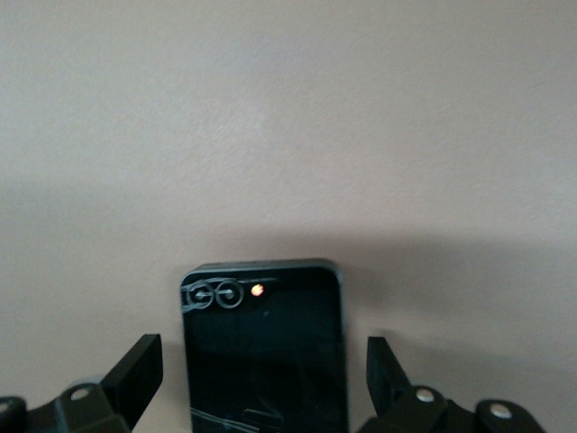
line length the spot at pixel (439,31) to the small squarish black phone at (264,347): 16.0 cm
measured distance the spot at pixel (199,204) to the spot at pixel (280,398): 9.6 cm
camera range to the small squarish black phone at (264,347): 15.3 cm
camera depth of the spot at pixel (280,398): 15.3 cm
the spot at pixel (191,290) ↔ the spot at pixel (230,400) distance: 5.3 cm
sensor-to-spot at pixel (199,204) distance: 16.8 cm
